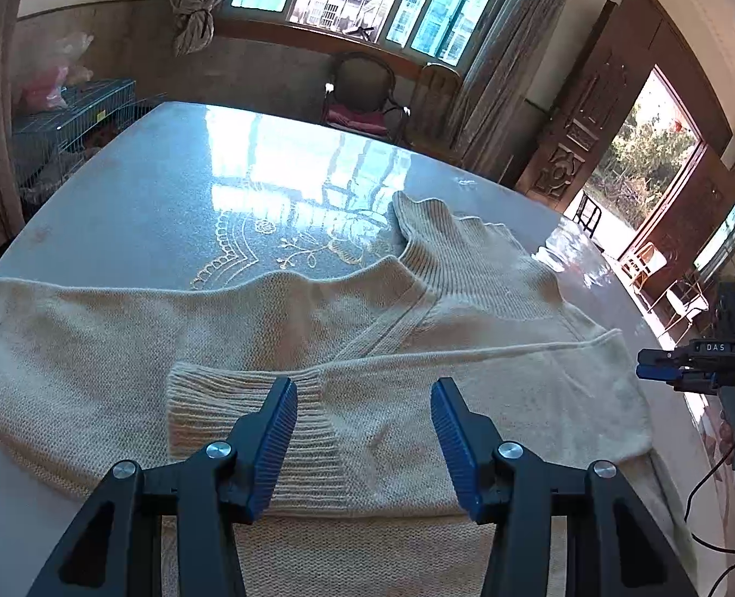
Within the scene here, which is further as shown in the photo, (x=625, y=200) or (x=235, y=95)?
(x=625, y=200)

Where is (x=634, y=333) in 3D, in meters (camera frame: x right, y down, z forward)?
(0.452, 0.058, 0.426)

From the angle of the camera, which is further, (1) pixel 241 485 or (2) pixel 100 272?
(2) pixel 100 272

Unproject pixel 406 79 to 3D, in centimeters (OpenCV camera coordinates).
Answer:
(27.6, -151.7, 193.9)

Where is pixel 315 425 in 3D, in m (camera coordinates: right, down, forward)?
(-0.027, 0.067, 0.164)

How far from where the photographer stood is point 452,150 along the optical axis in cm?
223.0

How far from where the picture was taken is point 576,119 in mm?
1982

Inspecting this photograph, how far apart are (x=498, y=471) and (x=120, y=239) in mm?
281

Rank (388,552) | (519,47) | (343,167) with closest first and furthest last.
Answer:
(388,552) → (343,167) → (519,47)

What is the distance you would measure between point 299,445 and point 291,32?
2338mm

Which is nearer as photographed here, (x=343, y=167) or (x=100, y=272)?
(x=100, y=272)

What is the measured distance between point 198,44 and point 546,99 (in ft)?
8.203

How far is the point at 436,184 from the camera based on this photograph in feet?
1.582

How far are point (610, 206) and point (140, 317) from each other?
167.02 inches

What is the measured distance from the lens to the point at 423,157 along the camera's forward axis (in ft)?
1.842

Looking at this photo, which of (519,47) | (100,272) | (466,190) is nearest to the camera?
(100,272)

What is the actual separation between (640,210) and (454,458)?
460.7 cm

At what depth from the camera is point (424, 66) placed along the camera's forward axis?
1869mm

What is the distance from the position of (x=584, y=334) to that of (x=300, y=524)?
35.7cm

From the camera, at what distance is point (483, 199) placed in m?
0.520

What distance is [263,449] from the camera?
76mm

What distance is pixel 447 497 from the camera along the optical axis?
0.513 feet

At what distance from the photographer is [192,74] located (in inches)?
63.46
